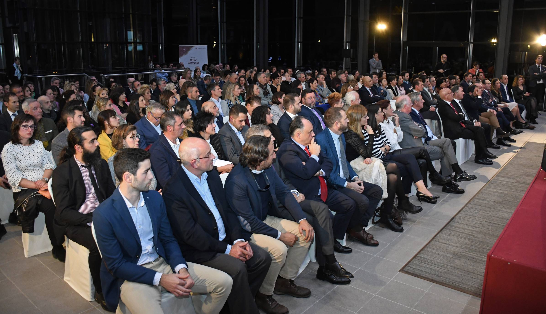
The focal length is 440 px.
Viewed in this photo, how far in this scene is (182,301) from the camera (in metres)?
2.87

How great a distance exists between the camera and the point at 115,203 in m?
2.74

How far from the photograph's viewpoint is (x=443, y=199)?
19.2 ft

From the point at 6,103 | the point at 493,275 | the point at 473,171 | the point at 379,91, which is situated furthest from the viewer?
the point at 379,91

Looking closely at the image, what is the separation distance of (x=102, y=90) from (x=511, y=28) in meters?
12.8

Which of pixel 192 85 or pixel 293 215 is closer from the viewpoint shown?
pixel 293 215

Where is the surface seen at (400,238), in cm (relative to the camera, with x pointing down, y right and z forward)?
(86, 135, 468)

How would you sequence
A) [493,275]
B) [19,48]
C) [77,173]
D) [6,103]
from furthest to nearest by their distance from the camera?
1. [19,48]
2. [6,103]
3. [77,173]
4. [493,275]

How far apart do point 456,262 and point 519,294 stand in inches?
58.8

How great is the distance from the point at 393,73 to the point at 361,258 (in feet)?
44.7

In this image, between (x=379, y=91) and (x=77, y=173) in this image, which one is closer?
(x=77, y=173)

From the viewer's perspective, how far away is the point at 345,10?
16.9 m

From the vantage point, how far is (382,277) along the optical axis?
12.6 ft

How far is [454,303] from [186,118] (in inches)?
137

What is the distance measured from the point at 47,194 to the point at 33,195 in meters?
0.20

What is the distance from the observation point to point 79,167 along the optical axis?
3453 millimetres

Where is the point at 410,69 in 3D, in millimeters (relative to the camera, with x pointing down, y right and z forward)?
(-3216, 5062, 16312)

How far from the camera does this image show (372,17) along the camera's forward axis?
55.6ft

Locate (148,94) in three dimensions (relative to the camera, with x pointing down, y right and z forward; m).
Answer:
(-0.99, -1.95, 6.92)

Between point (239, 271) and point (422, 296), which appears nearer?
point (239, 271)

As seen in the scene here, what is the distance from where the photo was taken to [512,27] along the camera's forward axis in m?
13.9

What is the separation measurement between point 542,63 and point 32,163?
47.2ft

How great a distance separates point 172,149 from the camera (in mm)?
4320
